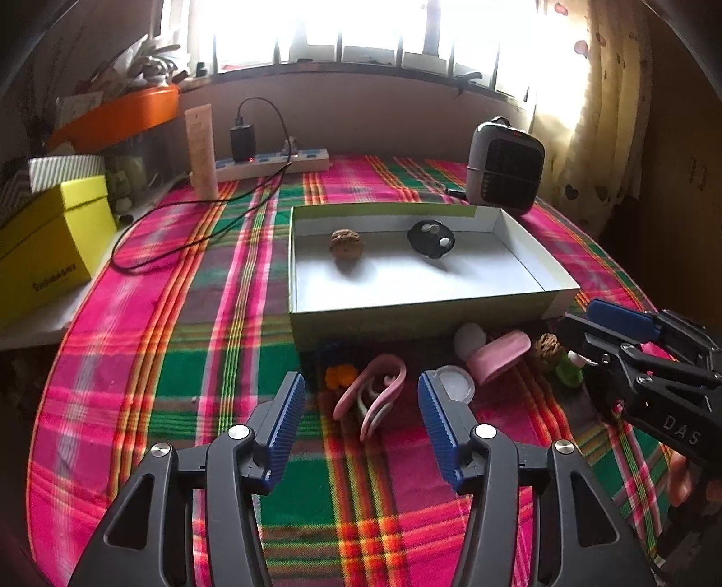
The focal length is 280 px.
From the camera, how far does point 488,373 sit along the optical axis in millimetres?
152

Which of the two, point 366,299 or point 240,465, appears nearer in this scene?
point 240,465

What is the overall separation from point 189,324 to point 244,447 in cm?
15.6

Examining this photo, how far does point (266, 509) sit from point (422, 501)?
0.259ft

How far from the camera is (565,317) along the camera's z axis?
0.399ft

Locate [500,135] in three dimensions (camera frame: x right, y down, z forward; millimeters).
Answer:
(187, -230, 288)

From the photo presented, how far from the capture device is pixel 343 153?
1.857ft

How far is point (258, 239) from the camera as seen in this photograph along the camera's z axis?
0.271m

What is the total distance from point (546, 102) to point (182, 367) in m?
0.954

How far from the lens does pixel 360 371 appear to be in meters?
0.160

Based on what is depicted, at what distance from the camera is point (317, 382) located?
6.42 inches

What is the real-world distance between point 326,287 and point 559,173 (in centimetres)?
85.9

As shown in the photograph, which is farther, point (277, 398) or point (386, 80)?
point (386, 80)

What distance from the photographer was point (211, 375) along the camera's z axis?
0.159 meters

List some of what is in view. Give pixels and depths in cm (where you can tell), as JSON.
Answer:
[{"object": "shallow white box lid", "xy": [531, 289]}, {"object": "pink clip", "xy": [372, 396], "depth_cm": 14.4}, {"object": "black key fob", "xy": [431, 239], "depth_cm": 25.4}, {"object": "pink case", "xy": [499, 356], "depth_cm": 15.7}, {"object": "walnut", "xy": [346, 242], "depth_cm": 23.6}, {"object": "small white jar", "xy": [455, 383], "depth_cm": 14.7}]

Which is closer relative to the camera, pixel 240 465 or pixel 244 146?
pixel 240 465

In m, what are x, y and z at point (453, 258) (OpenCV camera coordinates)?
(0.092, -0.048, 0.264)

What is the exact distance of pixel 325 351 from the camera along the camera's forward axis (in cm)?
17.4
